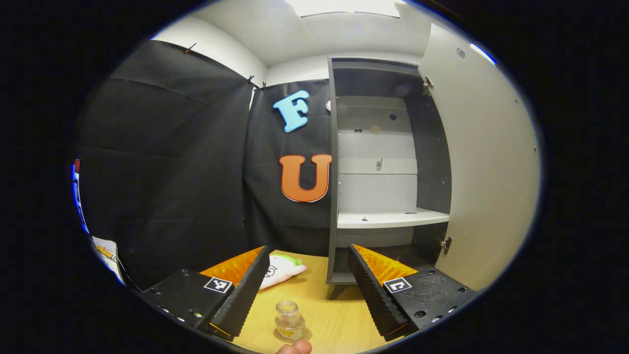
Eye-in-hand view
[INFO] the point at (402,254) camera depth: 46.1 cm
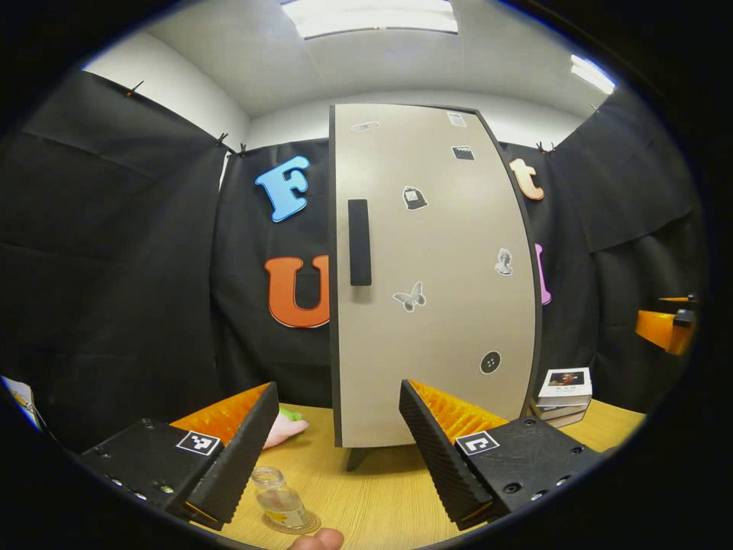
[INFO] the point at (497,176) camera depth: 41.4 cm
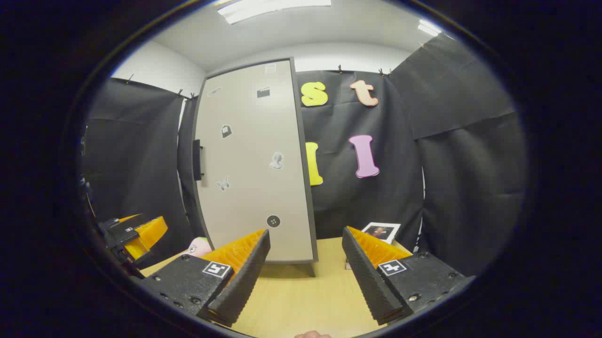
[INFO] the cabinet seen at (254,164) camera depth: 42.2 cm
